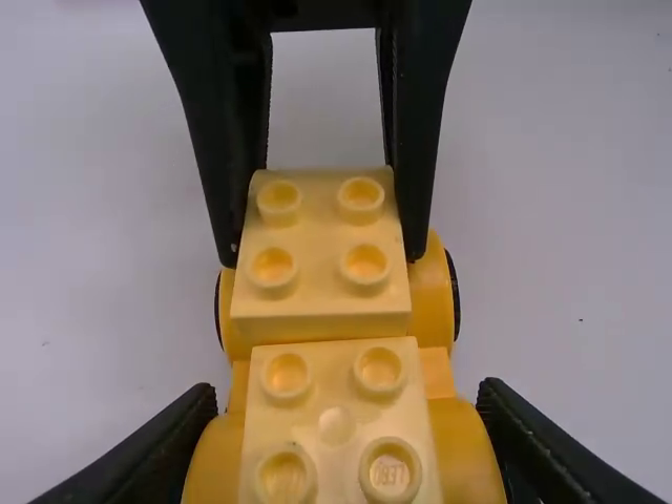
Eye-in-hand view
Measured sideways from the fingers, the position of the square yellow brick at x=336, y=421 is 0.002 meters left.
